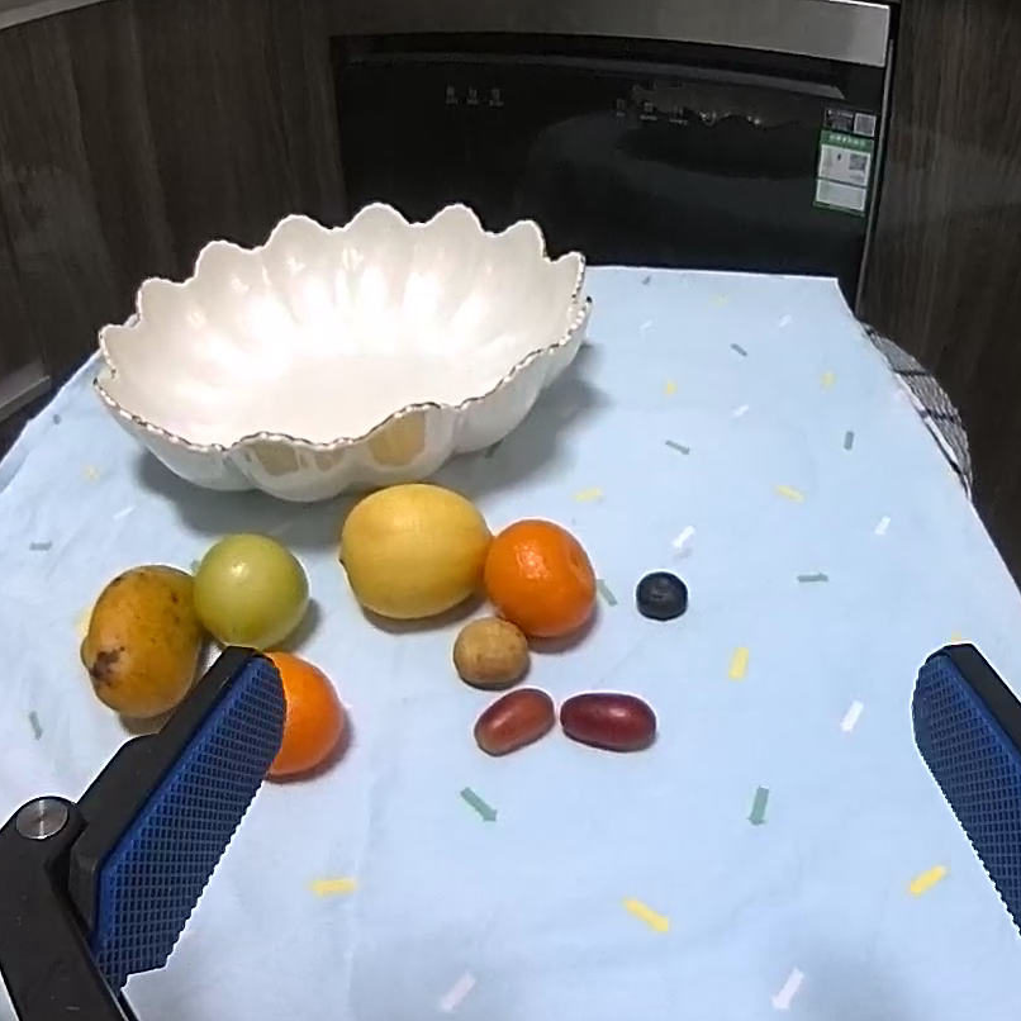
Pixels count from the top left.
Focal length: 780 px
### Tell me how wide the lemon at (413, 545) is.
It's about 2.2 inches across.

### what depth is the blueberry at (660, 596) at
Approximately 12.1 inches.

### What's the camera depth reading for the white scalloped bowl at (322, 361)?
Looks like 18.7 inches.

